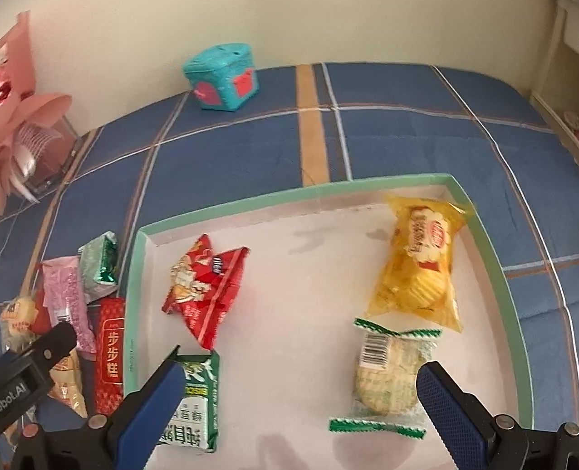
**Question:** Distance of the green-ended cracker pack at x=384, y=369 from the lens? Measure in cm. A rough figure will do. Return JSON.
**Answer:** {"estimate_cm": 15}

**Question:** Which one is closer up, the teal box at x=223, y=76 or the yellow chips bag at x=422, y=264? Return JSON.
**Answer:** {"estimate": "yellow chips bag"}

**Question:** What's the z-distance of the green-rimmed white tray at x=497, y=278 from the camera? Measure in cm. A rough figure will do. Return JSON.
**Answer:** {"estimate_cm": 17}

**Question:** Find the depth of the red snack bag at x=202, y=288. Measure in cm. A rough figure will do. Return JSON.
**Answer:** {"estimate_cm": 18}

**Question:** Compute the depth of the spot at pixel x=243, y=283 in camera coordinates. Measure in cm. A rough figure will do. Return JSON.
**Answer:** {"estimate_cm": 22}

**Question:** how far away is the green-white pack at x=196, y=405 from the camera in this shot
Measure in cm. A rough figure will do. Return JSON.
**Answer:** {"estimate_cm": 15}

